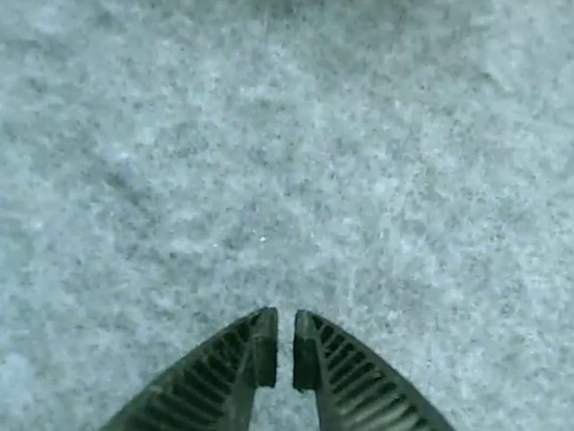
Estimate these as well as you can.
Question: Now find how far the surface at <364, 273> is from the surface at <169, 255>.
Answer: About 5.5 centimetres.

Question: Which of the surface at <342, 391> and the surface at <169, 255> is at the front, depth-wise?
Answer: The surface at <342, 391>.

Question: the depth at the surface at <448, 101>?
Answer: About 14.8 centimetres.

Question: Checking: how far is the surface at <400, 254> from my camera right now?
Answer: About 14.0 centimetres.

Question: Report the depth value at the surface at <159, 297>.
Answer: About 13.5 centimetres.

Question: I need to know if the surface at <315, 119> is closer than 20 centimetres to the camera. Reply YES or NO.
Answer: YES.

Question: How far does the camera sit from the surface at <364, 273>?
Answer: About 13.9 centimetres.

